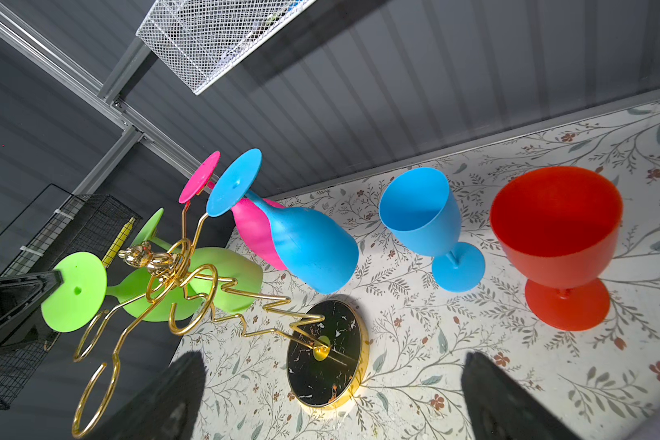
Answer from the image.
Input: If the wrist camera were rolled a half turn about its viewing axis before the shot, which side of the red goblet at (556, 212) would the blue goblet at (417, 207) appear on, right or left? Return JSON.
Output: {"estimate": "right"}
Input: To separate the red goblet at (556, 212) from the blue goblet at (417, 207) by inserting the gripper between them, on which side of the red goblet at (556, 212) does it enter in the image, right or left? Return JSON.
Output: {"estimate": "left"}
